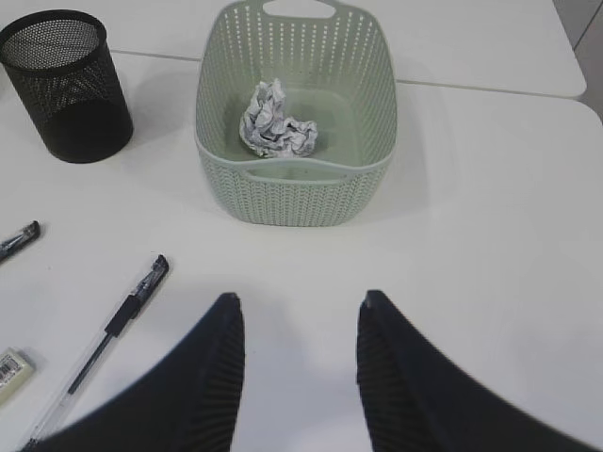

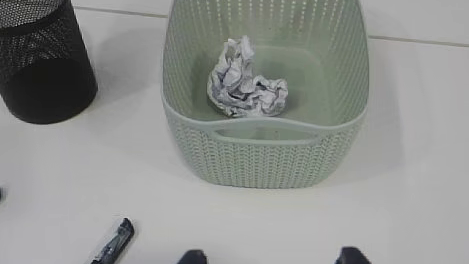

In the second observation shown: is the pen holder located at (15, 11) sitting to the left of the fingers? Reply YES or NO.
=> YES
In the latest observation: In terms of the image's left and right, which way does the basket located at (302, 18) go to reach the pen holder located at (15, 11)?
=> left
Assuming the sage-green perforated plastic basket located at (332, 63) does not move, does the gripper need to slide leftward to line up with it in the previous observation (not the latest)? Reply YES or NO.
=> NO
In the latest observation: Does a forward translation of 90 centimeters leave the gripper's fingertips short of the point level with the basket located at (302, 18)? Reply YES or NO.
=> NO
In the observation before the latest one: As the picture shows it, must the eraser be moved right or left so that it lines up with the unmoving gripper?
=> right
